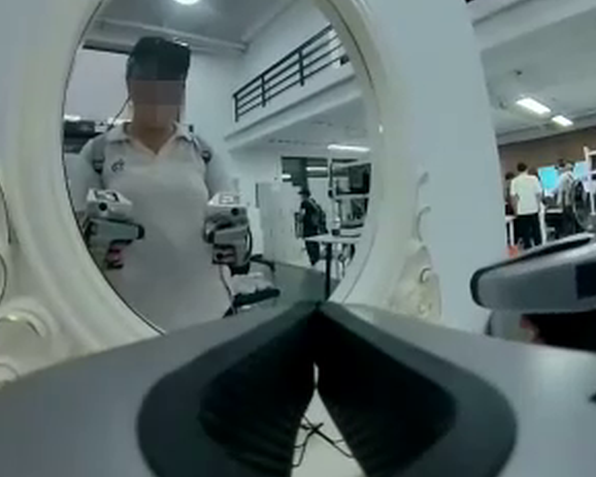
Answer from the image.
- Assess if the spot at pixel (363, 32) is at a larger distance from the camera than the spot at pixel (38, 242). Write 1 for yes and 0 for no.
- 1
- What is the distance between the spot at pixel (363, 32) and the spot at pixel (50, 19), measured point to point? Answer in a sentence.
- That's roughly 454 mm.
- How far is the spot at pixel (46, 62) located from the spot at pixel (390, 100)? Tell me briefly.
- Roughly 497 mm in a straight line.
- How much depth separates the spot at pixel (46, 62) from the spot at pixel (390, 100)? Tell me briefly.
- 262 mm, approximately.
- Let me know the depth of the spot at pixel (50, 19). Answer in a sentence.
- Its depth is about 212 mm.
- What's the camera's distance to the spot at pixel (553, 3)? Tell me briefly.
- Approximately 1612 mm.
